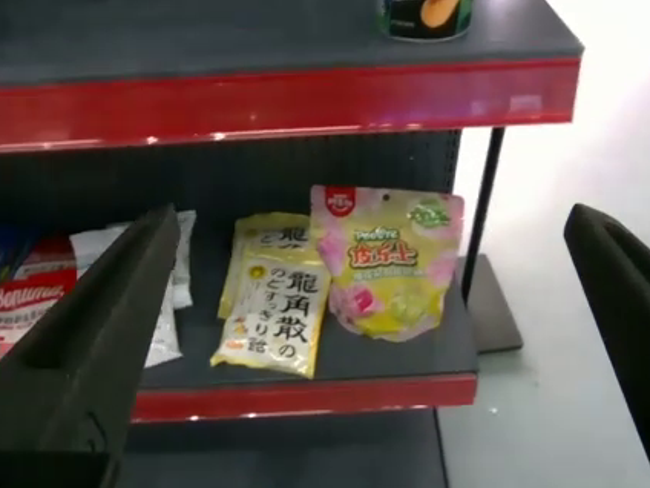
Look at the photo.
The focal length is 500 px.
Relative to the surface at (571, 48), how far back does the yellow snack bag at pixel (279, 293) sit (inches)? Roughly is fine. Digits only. 15
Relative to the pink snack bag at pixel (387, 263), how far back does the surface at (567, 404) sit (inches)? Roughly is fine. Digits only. 20
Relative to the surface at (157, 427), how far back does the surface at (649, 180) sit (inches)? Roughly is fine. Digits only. 22
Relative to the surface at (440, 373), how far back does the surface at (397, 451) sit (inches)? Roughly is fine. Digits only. 13
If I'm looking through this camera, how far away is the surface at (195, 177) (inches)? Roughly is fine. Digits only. 30
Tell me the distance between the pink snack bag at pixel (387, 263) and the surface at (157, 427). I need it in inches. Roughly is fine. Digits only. 26
